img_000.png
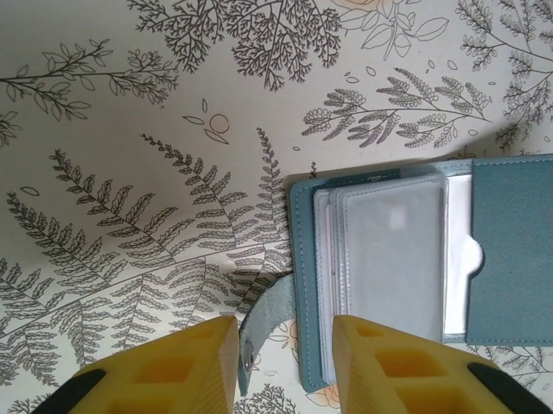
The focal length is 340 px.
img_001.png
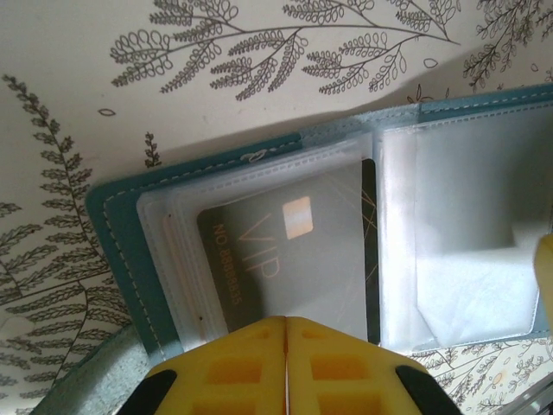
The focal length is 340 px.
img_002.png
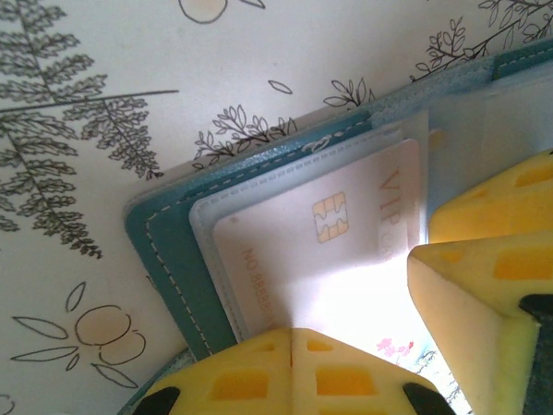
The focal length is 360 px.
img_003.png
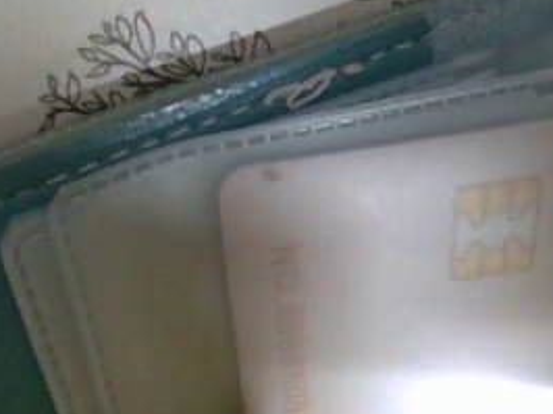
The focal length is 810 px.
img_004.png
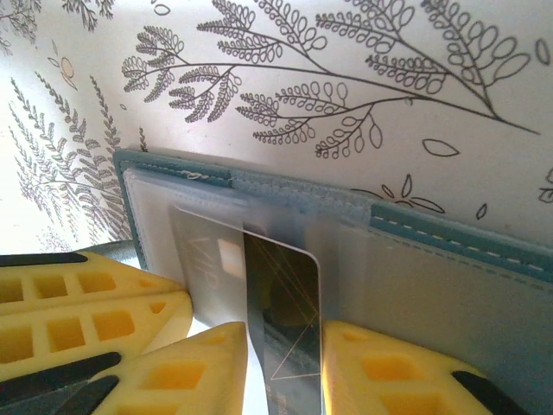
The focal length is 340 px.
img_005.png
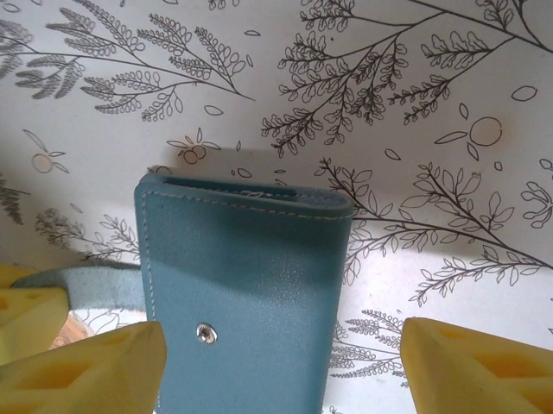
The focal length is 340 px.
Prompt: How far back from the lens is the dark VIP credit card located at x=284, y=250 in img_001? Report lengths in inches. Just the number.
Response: 3.9

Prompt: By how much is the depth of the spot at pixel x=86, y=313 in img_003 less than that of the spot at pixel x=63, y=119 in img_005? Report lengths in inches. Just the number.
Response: 2.0

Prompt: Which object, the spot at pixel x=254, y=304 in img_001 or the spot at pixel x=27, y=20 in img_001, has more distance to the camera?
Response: spot at pixel x=254, y=304 in img_001

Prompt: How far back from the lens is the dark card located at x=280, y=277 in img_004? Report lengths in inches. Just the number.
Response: 3.4

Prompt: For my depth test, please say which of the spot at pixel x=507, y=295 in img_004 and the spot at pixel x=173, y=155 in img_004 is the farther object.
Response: spot at pixel x=173, y=155 in img_004

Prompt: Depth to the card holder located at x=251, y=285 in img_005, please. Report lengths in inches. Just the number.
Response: 4.3

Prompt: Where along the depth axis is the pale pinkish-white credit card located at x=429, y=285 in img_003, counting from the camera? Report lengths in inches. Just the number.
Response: 3.3

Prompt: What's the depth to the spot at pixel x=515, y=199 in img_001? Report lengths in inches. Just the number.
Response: 4.5

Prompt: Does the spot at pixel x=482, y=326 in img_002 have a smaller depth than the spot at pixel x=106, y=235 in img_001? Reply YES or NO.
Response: YES

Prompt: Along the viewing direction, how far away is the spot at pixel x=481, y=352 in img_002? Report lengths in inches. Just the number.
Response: 2.5

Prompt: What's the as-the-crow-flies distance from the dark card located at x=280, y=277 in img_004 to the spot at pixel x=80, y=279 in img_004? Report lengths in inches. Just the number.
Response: 2.6

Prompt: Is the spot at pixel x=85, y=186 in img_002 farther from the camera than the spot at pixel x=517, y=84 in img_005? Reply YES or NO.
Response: NO

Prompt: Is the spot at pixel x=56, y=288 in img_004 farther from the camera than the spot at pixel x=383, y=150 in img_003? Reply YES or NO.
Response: YES

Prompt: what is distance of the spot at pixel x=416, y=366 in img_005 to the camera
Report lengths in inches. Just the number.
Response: 3.3

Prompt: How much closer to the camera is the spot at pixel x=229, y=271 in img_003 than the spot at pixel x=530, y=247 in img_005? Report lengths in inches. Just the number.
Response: 1.2

